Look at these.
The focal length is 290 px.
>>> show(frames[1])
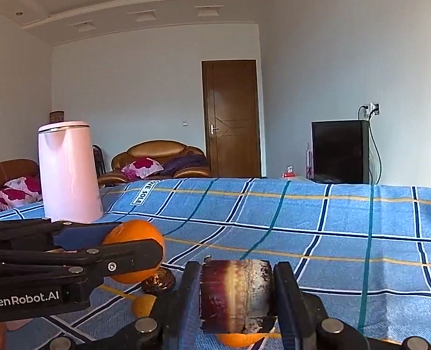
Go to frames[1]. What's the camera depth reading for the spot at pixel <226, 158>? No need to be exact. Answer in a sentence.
Seen from the camera, the spot at pixel <226, 158> lies at a depth of 4.7 m.
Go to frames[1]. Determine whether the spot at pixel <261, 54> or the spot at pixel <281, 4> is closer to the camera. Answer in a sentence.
Between the spot at pixel <261, 54> and the spot at pixel <281, 4>, the one closer to the camera is the spot at pixel <281, 4>.
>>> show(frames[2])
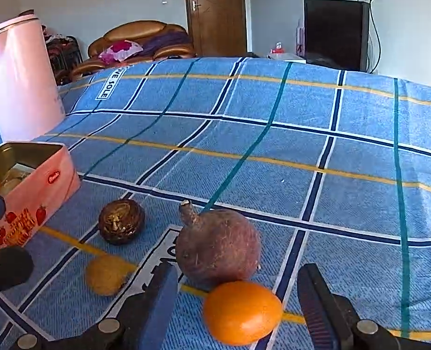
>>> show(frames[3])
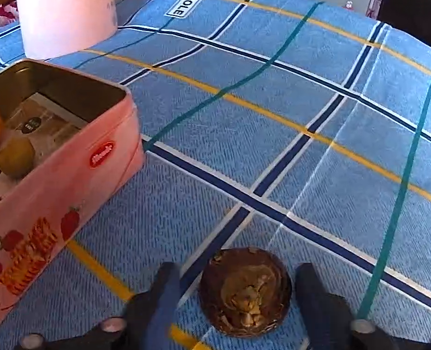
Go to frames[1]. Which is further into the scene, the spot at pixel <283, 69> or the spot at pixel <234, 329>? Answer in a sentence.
Given the spot at pixel <283, 69> and the spot at pixel <234, 329>, the farther one from the lens is the spot at pixel <283, 69>.
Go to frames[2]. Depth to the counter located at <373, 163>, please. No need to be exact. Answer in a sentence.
The range from the camera to the counter located at <373, 163> is 0.3 m.
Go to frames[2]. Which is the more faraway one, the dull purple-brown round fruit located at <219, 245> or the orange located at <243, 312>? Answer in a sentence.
Ranking the dull purple-brown round fruit located at <219, 245> and the orange located at <243, 312> by depth, the farther comes out as the dull purple-brown round fruit.
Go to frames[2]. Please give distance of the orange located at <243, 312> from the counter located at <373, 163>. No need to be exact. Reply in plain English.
Straight-line distance, the orange located at <243, 312> to the counter located at <373, 163>: 0.2 m.
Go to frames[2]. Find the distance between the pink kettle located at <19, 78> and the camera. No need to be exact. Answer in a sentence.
The z-distance from the camera to the pink kettle located at <19, 78> is 0.4 m.
